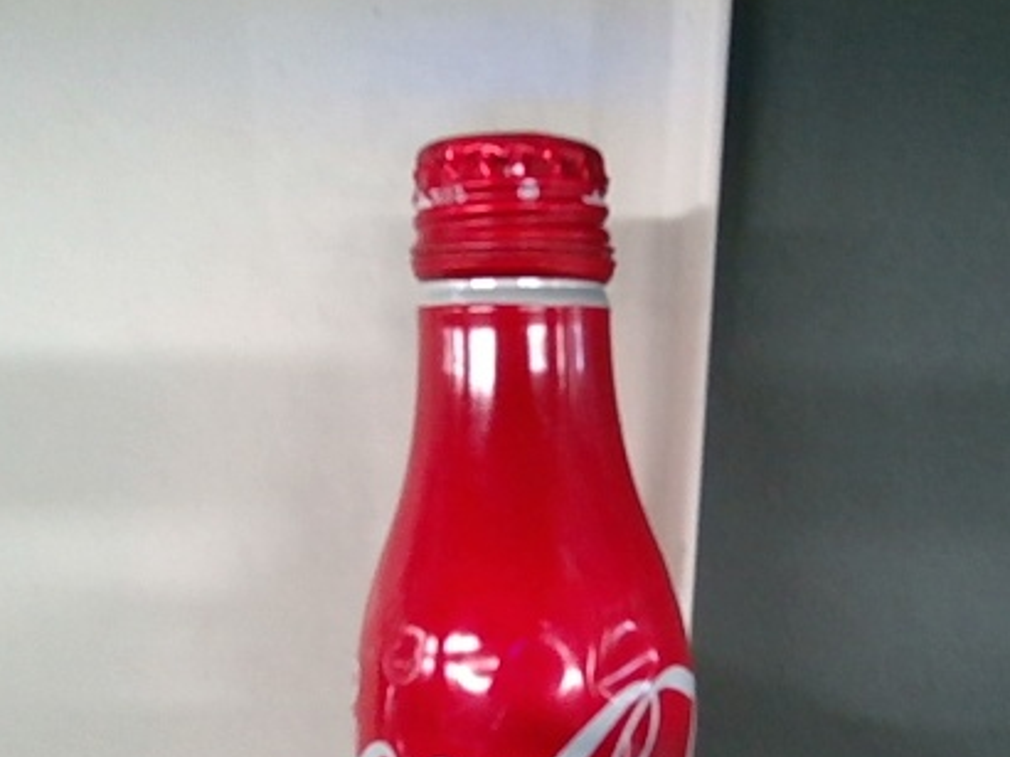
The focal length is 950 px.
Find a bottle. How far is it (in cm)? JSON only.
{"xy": [525, 662], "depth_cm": 11.5}
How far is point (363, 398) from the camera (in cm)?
19.5
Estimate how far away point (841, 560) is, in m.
0.199
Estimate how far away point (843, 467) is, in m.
0.195
